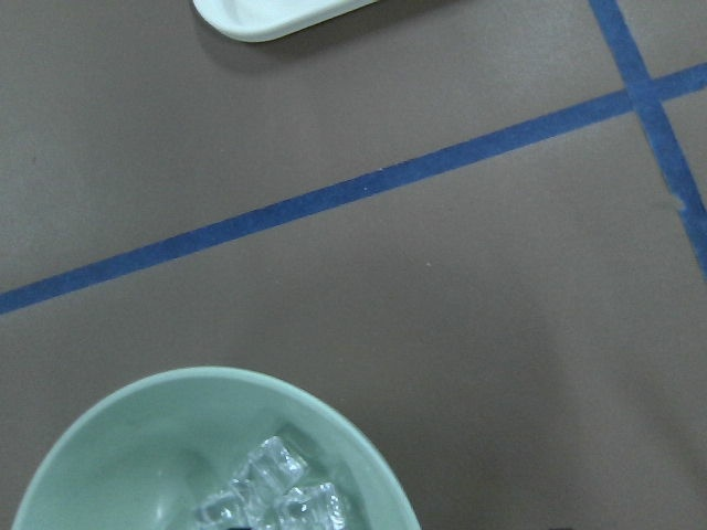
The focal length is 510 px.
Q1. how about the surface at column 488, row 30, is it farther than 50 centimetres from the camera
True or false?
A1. False

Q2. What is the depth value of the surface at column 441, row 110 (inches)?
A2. 8.4 inches

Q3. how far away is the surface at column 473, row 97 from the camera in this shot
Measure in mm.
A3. 212 millimetres

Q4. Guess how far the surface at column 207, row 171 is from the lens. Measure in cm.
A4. 23.0 centimetres

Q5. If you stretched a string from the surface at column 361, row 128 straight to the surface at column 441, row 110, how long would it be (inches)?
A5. 1.3 inches

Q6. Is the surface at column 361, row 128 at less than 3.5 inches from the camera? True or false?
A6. False

